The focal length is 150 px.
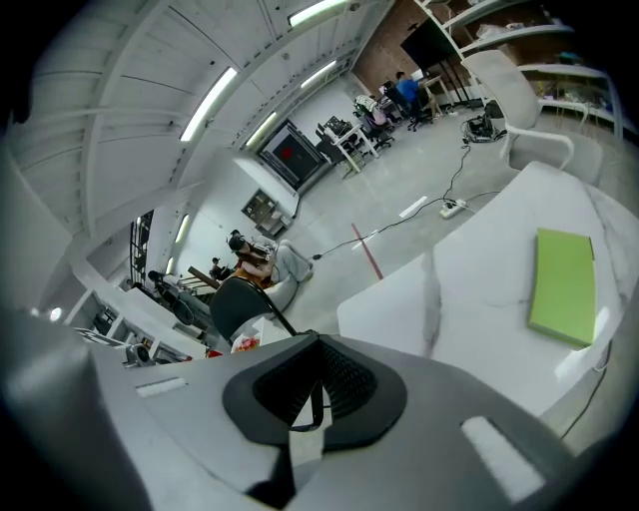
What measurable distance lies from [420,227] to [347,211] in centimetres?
116.7

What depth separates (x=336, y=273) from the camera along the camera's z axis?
1388 millimetres

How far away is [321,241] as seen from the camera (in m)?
2.02

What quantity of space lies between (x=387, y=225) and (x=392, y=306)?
106.7 centimetres

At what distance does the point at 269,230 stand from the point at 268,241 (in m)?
0.83

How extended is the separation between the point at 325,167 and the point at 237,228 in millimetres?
3882

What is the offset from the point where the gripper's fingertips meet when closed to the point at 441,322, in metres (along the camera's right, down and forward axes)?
(0.292, 0.095, 0.175)

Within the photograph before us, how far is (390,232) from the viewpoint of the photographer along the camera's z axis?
3.950 feet

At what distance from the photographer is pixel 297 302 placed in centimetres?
155.6

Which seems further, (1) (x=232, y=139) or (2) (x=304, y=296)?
(1) (x=232, y=139)

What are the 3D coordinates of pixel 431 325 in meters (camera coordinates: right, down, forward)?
(0.267, 0.158, 0.295)

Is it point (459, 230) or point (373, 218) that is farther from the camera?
point (373, 218)

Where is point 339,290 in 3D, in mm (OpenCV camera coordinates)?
(165, 258, 1227)

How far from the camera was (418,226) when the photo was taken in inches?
40.00

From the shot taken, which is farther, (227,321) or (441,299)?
(227,321)

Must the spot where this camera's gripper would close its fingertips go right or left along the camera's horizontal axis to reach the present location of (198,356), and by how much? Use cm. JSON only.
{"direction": "left", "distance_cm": 132.3}

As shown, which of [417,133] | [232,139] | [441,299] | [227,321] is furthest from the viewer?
[232,139]

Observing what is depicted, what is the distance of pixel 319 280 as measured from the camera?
1521 mm

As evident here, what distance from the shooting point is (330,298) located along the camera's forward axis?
1243 millimetres

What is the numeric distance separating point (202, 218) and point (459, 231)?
5.47 meters

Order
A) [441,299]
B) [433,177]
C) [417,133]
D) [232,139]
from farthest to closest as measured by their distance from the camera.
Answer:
[232,139], [417,133], [433,177], [441,299]

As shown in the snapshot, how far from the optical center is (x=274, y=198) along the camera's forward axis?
12.357 feet

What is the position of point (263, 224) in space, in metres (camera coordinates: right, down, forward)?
(-1.610, -1.013, 4.054)

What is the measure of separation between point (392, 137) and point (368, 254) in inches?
135.18

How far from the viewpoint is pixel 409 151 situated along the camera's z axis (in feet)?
5.94

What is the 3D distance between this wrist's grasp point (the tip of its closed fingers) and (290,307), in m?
1.60

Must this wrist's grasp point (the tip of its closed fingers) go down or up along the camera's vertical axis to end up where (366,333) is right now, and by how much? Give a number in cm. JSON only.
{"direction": "down", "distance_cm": 16.3}
